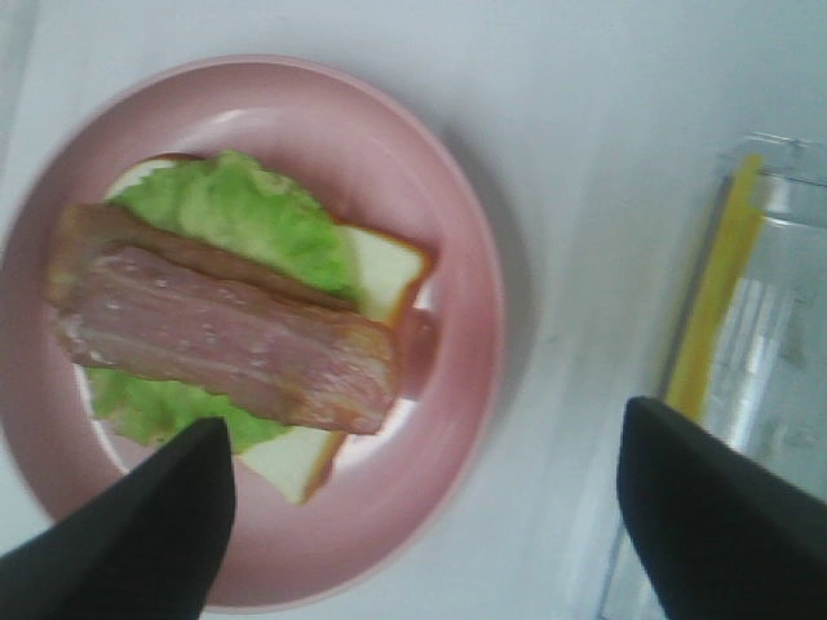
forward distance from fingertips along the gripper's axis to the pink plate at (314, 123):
160 millimetres
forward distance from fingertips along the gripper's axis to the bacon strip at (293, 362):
105 millimetres
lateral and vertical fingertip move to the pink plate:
36 millimetres left / 41 millimetres up
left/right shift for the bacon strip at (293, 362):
41 millimetres left
